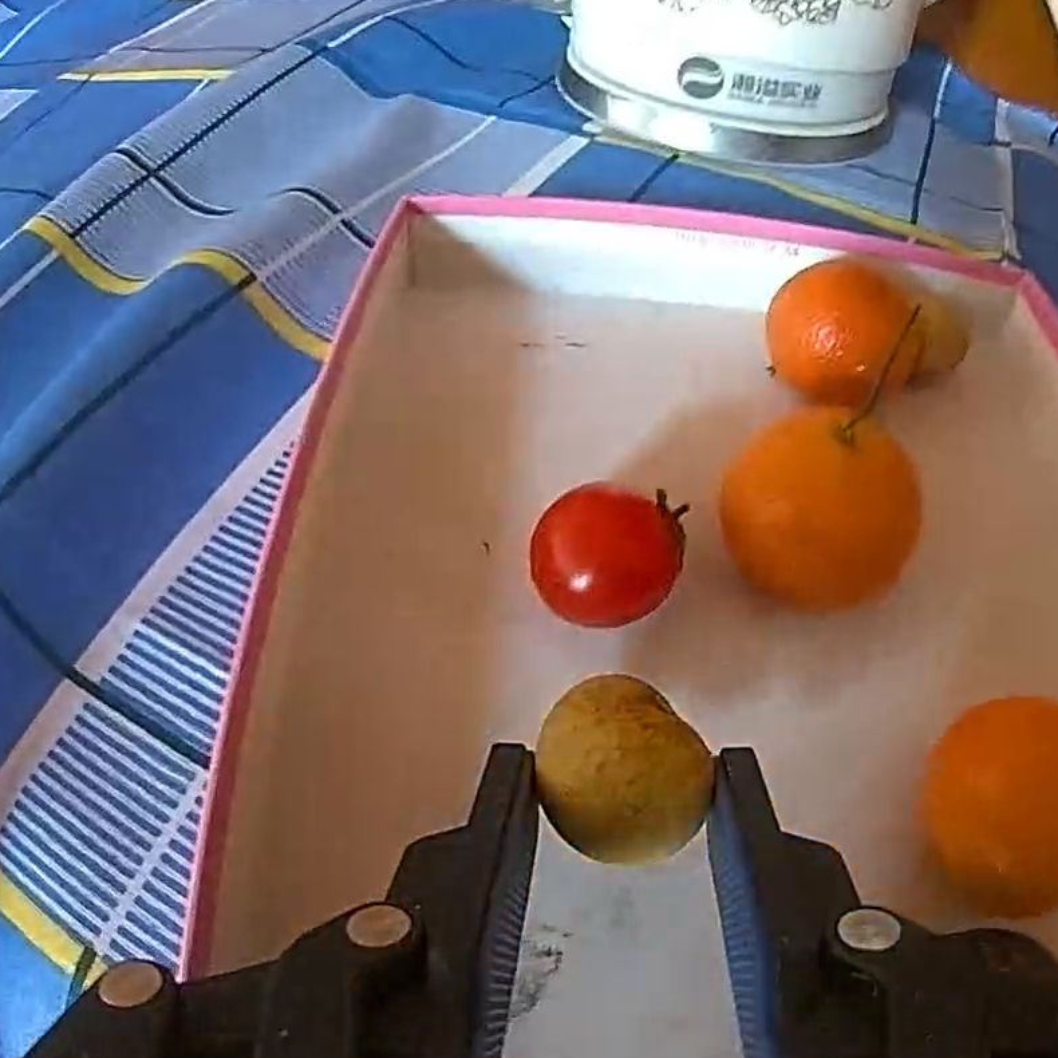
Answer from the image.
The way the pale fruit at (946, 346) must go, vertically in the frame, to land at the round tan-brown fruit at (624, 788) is down.
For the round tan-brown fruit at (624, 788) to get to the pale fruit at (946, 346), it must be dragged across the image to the right.
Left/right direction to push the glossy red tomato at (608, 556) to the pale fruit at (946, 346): right.
